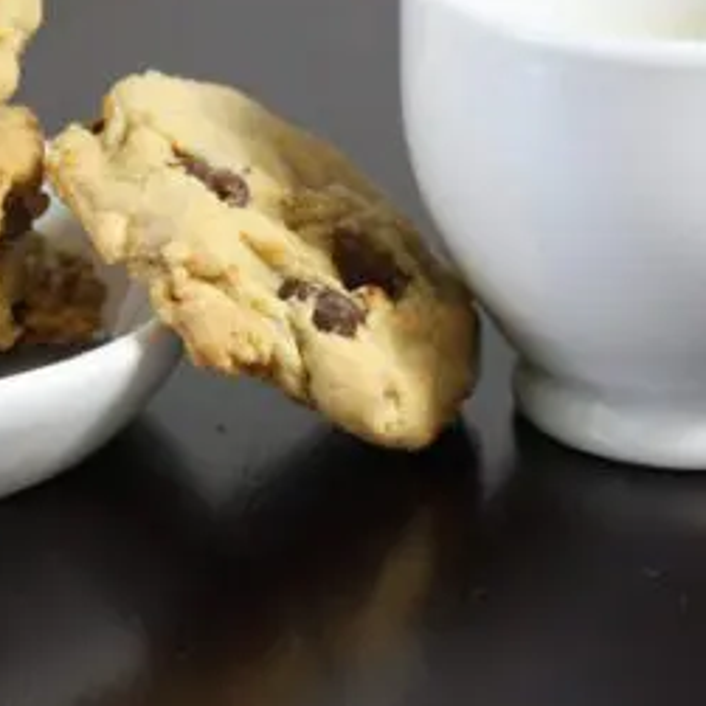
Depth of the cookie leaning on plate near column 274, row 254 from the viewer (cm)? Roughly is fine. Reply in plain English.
The cookie leaning on plate near column 274, row 254 lies at roughly 60 cm from the camera.
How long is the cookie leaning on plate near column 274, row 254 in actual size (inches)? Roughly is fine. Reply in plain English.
Lengthwise, the cookie leaning on plate near column 274, row 254 comes in at around 2 in.
